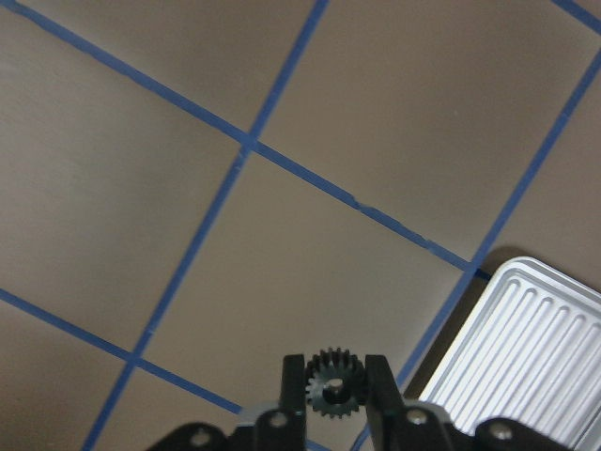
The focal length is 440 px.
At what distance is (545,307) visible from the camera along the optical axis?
1.390ft

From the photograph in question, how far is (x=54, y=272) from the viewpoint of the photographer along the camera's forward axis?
0.406 metres

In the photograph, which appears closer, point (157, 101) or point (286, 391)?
point (286, 391)

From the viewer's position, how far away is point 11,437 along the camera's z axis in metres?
0.438

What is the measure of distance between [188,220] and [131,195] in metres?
0.054

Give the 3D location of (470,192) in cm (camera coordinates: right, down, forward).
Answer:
(15.5, -3.1, 40.2)

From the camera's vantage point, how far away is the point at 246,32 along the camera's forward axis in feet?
1.215

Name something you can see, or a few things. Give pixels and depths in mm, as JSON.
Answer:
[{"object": "ribbed silver metal tray", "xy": [540, 361], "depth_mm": 435}, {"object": "small black toothed gear", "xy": [328, 385], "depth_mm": 140}]

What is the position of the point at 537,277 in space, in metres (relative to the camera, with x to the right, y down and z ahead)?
(0.225, 0.050, 0.418)

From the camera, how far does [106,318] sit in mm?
416

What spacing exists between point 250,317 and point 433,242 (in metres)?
0.187

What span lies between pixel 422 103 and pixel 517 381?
0.291m

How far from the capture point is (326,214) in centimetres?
40.2

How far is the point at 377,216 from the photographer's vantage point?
1.324 ft

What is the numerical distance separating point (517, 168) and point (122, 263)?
37.4 cm

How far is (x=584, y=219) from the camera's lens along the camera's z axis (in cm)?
41.0

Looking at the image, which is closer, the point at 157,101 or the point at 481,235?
the point at 157,101
